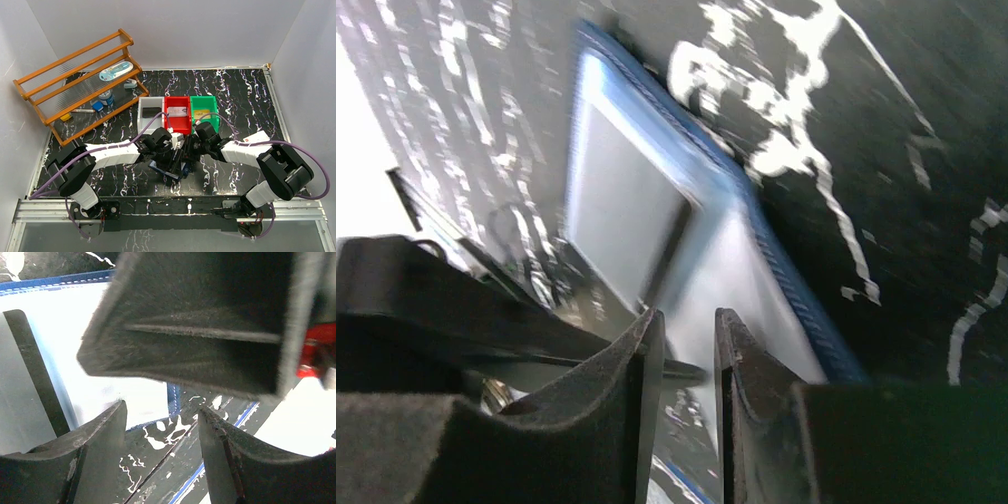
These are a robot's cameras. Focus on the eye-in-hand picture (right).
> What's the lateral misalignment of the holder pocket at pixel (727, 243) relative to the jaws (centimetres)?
1.4 cm to the right.
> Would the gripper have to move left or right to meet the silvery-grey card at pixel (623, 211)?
Left.
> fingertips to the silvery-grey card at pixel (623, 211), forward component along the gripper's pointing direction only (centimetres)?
6.6 cm.
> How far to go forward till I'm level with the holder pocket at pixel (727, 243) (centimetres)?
2.7 cm.
